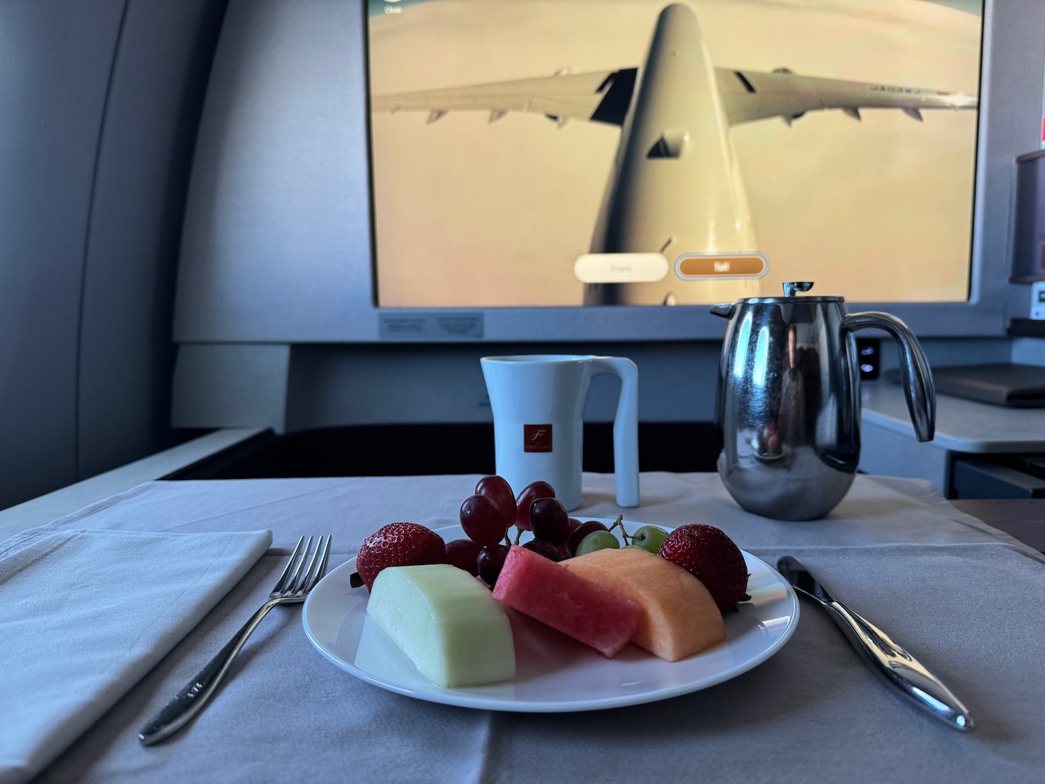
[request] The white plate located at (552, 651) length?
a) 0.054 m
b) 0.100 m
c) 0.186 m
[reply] c) 0.186 m
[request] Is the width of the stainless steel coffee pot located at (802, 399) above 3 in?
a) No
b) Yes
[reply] b) Yes
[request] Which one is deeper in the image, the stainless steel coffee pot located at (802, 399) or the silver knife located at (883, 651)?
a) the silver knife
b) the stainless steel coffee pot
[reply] b) the stainless steel coffee pot
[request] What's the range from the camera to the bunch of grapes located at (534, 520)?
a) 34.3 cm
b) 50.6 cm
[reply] b) 50.6 cm
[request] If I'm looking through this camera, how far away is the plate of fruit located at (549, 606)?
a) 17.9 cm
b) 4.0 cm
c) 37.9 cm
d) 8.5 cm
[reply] c) 37.9 cm
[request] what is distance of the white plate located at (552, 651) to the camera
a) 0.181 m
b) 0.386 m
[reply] b) 0.386 m
